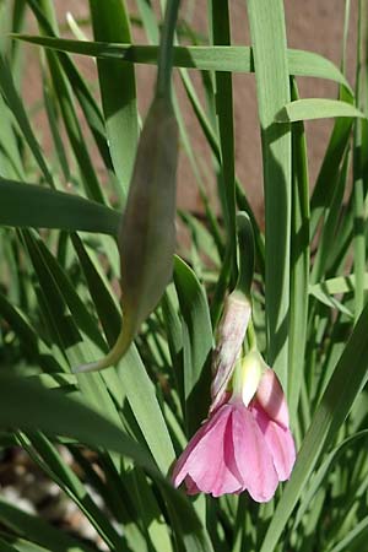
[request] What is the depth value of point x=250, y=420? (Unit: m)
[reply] 0.369
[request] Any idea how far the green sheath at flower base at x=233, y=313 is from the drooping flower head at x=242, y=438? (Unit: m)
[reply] 0.034
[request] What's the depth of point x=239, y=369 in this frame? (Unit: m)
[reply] 0.375
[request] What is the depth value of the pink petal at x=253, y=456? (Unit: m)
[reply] 0.368
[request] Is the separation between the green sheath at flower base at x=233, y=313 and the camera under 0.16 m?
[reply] Nope
